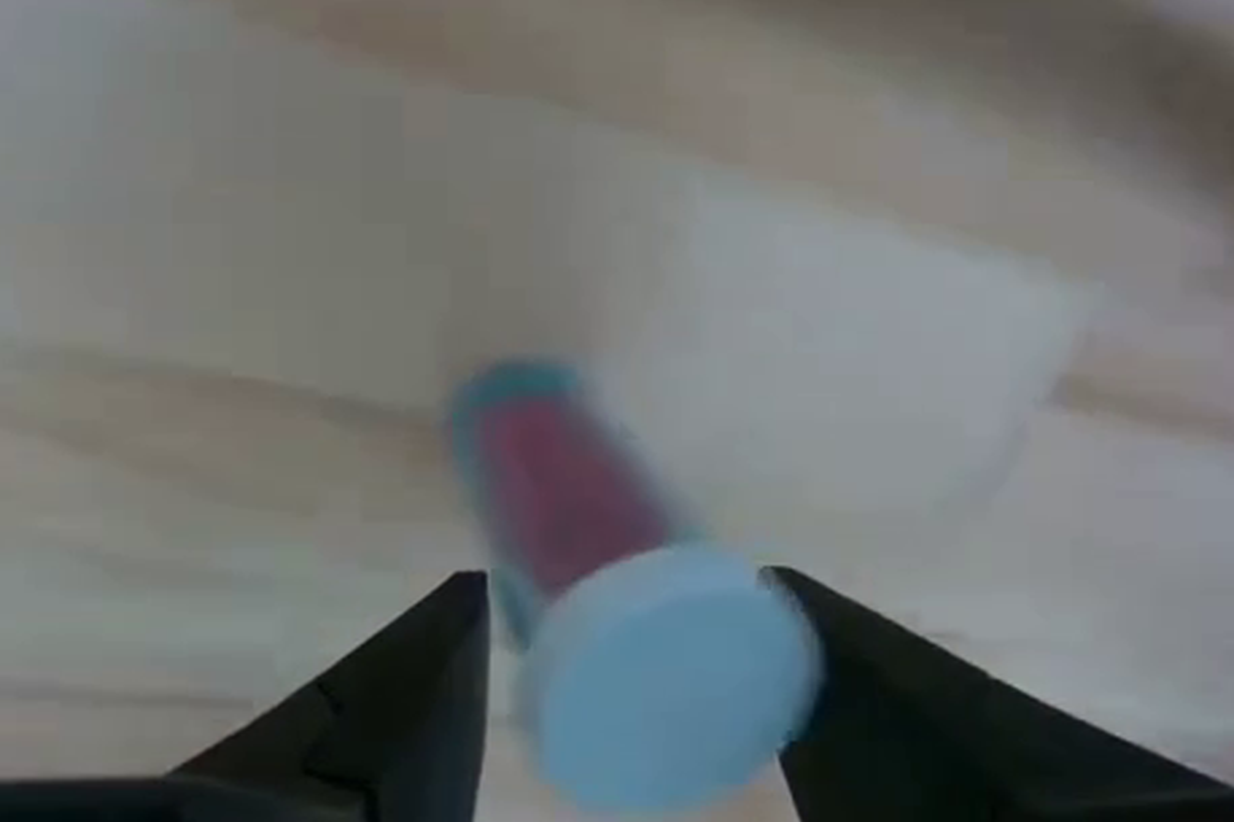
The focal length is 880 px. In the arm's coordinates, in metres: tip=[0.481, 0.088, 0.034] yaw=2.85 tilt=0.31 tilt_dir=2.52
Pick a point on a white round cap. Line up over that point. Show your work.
White round cap: at (602, 634)
Where the gripper would land: (622, 610)
Gap right in the picture ≈ -0.013 m
Gap up in the picture ≈ 0.019 m (measured in the arm's xy plane; from this camera angle, the point appears below the landing spot)
Picture right, in the arm's axes = (cos(yaw), sin(yaw)) = (cos(2.85), sin(2.85)) = (-0.958, 0.287)
Picture up, in the arm's axes = (-sin(yaw), cos(yaw)) = (-0.287, -0.958)
Move = gap right · picture right + gap up · picture up = -0.013 · (-0.958, 0.287) + 0.019 · (-0.287, -0.958) = (0.007, -0.022) m
Goal = tip + move = (0.481, 0.088) + (0.007, -0.022) = (0.488, 0.066) m
Length of the move = √(0.007² + (-0.022)²) = 0.023 m
Lined up before the move (within 0.02 m)? 0.023 ≥ 0.02, so no
